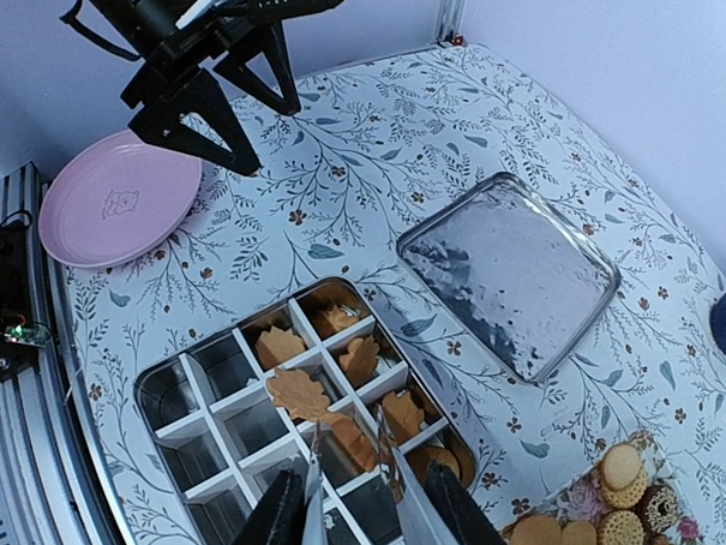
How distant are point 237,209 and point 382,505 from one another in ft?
0.999

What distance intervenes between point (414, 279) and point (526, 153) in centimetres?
24.9

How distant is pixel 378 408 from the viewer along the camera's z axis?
275 mm

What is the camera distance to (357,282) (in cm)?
36.4

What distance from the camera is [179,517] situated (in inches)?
9.72

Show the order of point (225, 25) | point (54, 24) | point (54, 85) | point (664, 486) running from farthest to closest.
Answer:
point (54, 85)
point (54, 24)
point (664, 486)
point (225, 25)

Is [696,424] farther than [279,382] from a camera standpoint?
Yes

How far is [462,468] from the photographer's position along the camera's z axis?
0.258m

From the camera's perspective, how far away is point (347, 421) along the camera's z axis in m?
0.253

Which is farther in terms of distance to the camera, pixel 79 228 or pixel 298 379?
pixel 79 228

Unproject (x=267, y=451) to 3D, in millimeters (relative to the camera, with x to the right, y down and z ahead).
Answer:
(-61, 114, 238)

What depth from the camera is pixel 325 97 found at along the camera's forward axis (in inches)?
19.98

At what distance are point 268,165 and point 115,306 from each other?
0.221m

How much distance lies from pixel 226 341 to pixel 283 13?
0.726 ft

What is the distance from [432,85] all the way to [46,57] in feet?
1.717

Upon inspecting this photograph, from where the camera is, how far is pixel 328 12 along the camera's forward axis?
53.6 centimetres

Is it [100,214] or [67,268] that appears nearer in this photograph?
[67,268]

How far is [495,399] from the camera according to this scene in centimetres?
31.4

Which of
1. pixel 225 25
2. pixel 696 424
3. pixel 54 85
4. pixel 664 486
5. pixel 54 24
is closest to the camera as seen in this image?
pixel 225 25

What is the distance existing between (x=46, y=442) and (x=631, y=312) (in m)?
0.575

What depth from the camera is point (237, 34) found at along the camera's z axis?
8.64 inches

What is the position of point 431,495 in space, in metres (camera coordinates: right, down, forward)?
(0.015, 0.047, 0.077)

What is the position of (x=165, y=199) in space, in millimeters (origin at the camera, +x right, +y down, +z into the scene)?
(-208, -77, 392)
